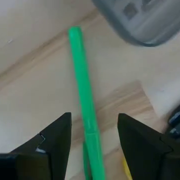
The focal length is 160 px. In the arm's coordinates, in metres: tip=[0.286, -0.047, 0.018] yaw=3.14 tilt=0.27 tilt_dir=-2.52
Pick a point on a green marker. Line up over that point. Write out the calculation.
Green marker: at (84, 95)
Going straight down, the gripper lands at: (89, 113)
Gap right in the image ≈ -0.004 m
Gap up in the image ≈ 0.015 m
Image right, in the arm's axes = (cos(yaw), sin(yaw)) = (cos(3.14), sin(3.14)) = (-1.000, 0.002)
Image up, in the arm's axes = (-sin(yaw), cos(yaw)) = (-0.002, -1.000)
Move = gap right * image right + gap up * image up = -0.004 * (-1.000, 0.002) + 0.015 * (-0.002, -1.000) = (0.004, -0.015) m
Goal = tip + move = (0.286, -0.047) + (0.004, -0.015) = (0.290, -0.062) m
Distance to move = sqrt(0.004^2 + (-0.015)^2) = 0.016 m
Already lined up (within 0.02 m)? 0.016 < 0.02, so yes
